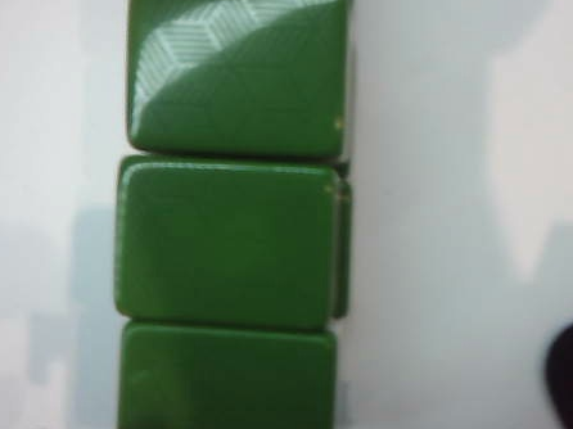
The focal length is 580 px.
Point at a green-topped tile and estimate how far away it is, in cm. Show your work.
Pixel: (238, 66)
Edge pixels: (129, 69), (345, 73)
Apparent size = √((345 − 129)² + (73 − 69)²) = 216 px
Actual size ≈ 4.2 cm
Depth = focal length × actual size ÷ apparent size = 580 × 4.2 ÷ 216 = 11.3 cm
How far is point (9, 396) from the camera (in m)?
0.165
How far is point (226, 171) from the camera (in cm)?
11.3
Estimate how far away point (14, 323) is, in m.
0.164
